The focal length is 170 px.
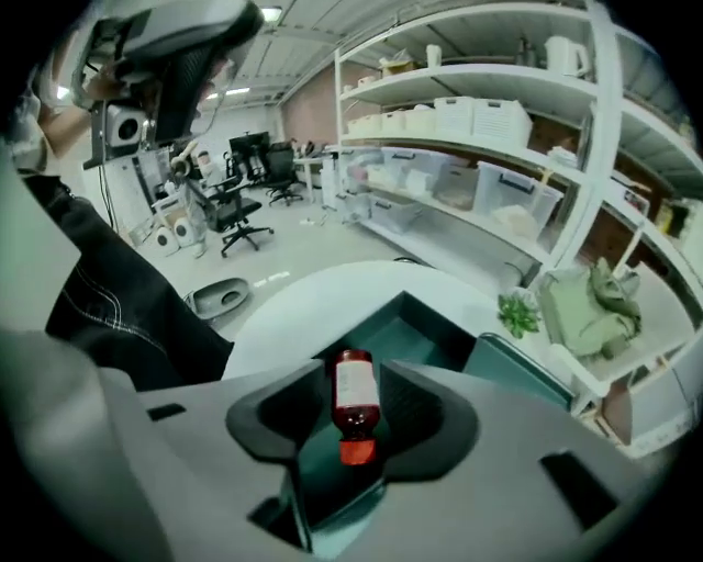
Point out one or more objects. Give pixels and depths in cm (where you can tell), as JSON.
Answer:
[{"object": "small red bottle", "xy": [354, 401]}, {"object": "open teal box", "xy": [412, 330], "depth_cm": 23.1}]

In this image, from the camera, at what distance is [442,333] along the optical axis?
0.193 metres

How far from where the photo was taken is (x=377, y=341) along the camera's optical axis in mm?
221

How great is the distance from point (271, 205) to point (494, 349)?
11.189 ft

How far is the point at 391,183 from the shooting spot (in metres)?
1.112

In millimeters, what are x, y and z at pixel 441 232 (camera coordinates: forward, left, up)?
(1535, -913, 472)

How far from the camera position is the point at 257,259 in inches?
61.99

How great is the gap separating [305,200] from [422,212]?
85.95 inches

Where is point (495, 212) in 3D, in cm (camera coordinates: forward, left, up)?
(68.2, -77.0, 35.2)

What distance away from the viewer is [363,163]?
4.311ft

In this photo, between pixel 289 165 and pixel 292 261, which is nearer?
pixel 292 261

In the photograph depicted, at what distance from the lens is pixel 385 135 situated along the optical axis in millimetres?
1045

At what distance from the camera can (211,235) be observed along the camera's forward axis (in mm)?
2123

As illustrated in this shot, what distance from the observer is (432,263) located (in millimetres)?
1190

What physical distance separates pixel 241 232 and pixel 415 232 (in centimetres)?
198.6

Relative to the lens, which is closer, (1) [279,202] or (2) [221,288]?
(2) [221,288]

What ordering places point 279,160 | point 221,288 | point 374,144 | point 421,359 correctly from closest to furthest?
point 421,359 < point 221,288 < point 374,144 < point 279,160

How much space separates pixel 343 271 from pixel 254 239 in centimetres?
200.2
